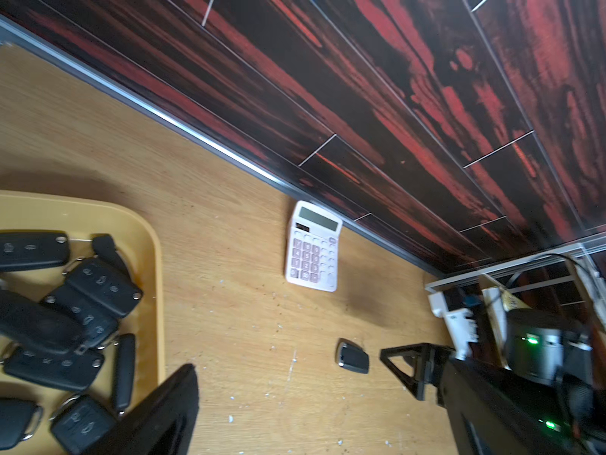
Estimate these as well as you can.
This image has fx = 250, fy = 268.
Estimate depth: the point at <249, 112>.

Depth: 42.7 cm.

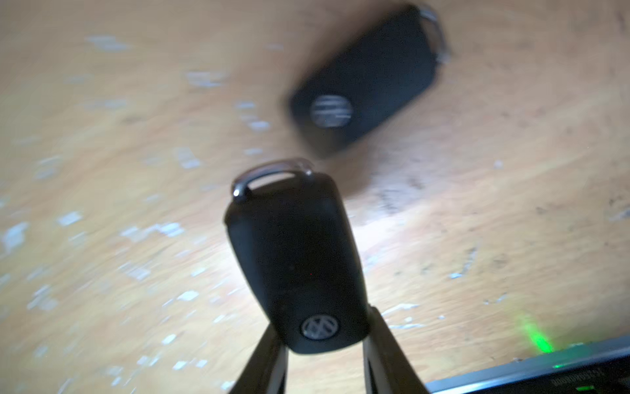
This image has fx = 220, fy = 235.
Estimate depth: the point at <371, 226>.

Depth: 13.0 cm.

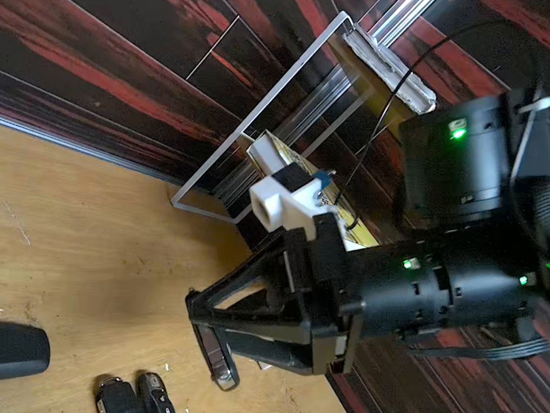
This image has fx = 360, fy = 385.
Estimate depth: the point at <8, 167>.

Depth: 35.8 cm.

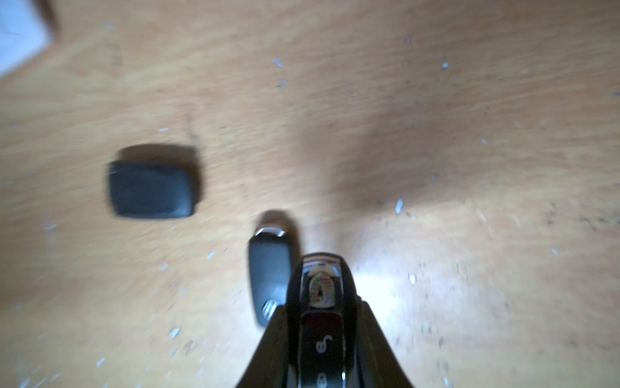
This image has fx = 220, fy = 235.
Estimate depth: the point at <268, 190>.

Depth: 14.7 cm.

